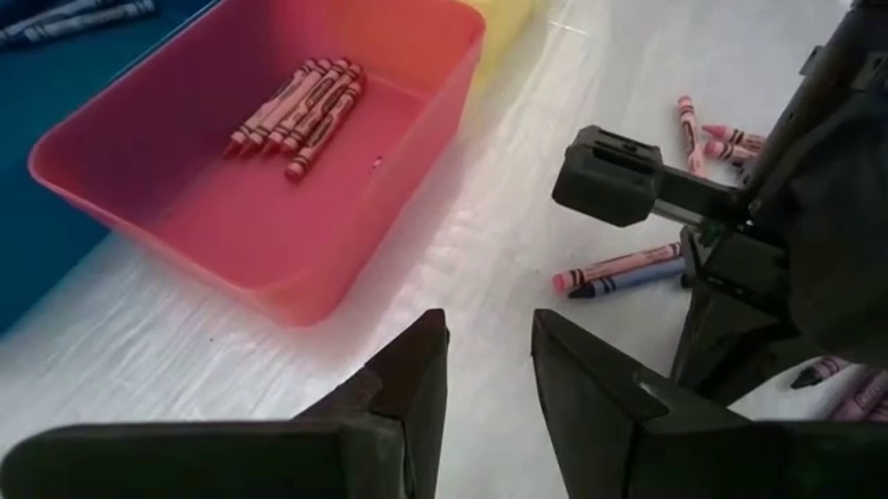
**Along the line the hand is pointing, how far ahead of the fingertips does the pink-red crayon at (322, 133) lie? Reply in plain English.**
0.18 m ahead.

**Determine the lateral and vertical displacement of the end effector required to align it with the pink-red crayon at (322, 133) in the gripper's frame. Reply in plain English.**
Adjust 0.08 m to the left and 0.03 m up.

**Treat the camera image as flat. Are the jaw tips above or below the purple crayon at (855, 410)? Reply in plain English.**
The jaw tips appear above the purple crayon at (855, 410) in the camera image.

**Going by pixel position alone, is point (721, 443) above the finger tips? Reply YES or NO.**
NO.

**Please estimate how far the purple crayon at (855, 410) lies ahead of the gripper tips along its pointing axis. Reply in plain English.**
0.07 m more.

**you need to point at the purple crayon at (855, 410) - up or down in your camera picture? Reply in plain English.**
Down.

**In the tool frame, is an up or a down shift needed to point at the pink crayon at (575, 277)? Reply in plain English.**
In the gripper's frame, the vertical direction toward the pink crayon at (575, 277) is down.

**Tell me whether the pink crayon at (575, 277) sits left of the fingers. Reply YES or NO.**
NO

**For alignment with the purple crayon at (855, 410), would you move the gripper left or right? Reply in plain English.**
That's right.

